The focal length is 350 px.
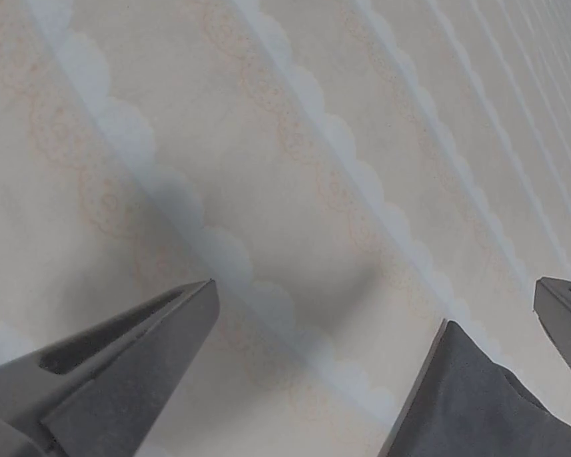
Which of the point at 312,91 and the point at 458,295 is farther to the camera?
the point at 458,295

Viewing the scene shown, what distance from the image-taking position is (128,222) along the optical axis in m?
0.120

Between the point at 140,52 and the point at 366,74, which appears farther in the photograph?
the point at 366,74

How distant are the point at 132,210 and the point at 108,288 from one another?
27 mm

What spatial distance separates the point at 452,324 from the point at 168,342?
172 millimetres

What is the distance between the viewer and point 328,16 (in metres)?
0.160

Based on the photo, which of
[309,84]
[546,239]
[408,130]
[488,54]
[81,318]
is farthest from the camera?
[546,239]

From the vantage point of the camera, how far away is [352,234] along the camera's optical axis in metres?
0.168

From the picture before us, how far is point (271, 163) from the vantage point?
0.147m

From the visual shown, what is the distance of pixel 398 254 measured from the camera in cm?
18.4

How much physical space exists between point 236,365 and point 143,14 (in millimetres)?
138

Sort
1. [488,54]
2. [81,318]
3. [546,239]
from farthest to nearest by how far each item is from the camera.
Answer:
1. [546,239]
2. [488,54]
3. [81,318]

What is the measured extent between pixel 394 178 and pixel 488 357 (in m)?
0.159

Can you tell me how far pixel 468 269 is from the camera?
0.713 feet

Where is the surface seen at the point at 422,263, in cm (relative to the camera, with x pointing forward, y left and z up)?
(19.3, -7.6, -2.3)

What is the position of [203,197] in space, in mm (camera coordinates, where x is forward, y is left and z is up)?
(133, 31, 11)

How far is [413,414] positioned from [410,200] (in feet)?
0.394

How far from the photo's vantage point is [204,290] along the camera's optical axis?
0.335ft

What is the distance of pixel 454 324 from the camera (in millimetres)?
199

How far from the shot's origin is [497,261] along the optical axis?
0.238 meters

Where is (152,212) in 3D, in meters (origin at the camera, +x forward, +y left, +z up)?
(0.125, 0.047, 0.004)

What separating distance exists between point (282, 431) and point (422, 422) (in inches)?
3.12

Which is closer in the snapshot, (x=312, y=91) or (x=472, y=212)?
(x=312, y=91)
